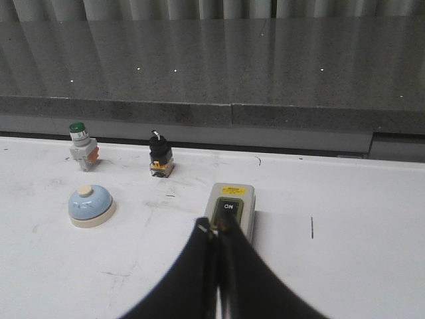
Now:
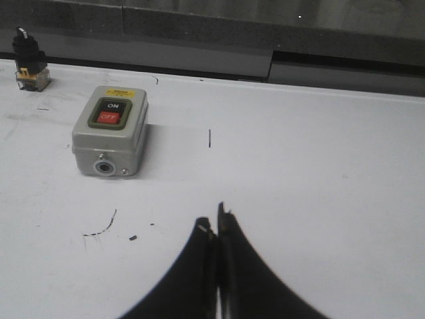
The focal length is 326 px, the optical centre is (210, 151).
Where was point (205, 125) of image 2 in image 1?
[307, 211]
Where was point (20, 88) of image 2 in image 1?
[152, 174]
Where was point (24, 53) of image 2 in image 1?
[157, 150]
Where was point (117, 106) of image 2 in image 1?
[232, 206]
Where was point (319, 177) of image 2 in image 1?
out of view
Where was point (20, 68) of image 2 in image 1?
[153, 161]
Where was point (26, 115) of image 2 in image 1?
[158, 202]
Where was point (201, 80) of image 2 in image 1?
[300, 158]
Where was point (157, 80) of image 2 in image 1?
[259, 160]
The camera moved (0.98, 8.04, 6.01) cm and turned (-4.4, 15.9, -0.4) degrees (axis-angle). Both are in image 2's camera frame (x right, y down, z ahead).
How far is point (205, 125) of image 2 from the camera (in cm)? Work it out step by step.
Match in image 1: (307, 211)
Lens distortion: small
Without the rotation = (307, 211) rotated by (4.4, -15.9, 0.4) degrees = (213, 184)
Disparity in y = 184 - 125 = 59 px
Pixels from centre = 184 - 151 = 33 px
Depth = (focal length × move down - pixels from centre × move ahead) / disparity = (326 × 8.04 - 33 × 6.01) / 59 = (2621.04 - 198.33) / 59 = 2422.71 / 59 = 41.1 cm
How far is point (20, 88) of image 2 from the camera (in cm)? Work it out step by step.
Match in image 1: (152, 174)
Lens distortion: small
Without the rotation = (152, 174) rotated by (4.4, -15.9, 0.4) degrees = (51, 149)
Disparity in y = 149 - 88 = 61 px
Pixels from centre = 149 - 151 = -2 px
Depth = (focal length × move down - pixels from centre × move ahead) / disparity = (326 × 8.04 - (-2) × 6.01) / 61 = (2621.04 - (-12.02)) / 61 = 2633.06 / 61 = 43.2 cm
